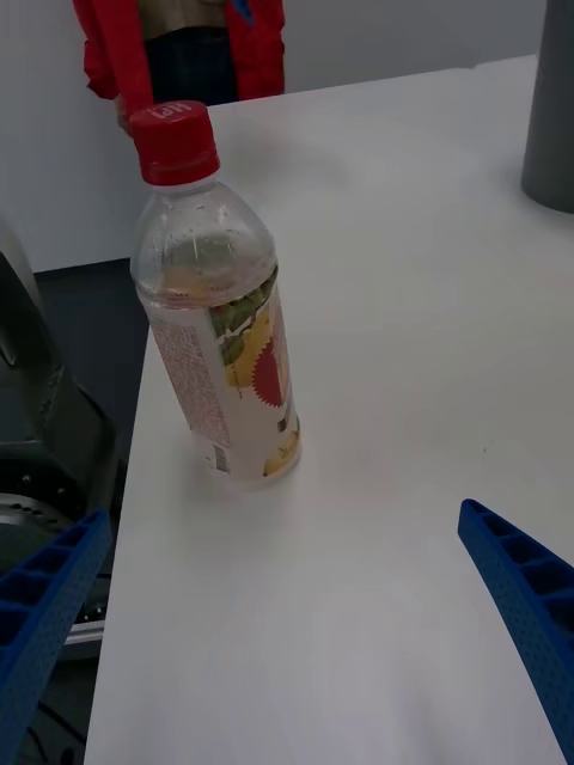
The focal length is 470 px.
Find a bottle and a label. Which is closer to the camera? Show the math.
Bottle: at (206, 277), depth ≈ 19.2 cm
Label: at (233, 378), depth ≈ 23.0 cm
Compare the depths: 19.2 < 23.0
Closer to the camera: bottle
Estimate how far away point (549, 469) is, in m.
0.283
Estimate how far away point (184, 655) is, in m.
0.224
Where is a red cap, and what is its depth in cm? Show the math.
Position in the image: (172, 141)
Opposite edges: (166, 103), (183, 183)
Apparent size = √((183 - 166)² + (183 - 103)²) = 82 px
Actual size ≈ 3.0 cm
Distance = focal length · actual size / apparent size = 470 · 3.0 / 82 = 17.2 cm
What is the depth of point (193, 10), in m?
1.138
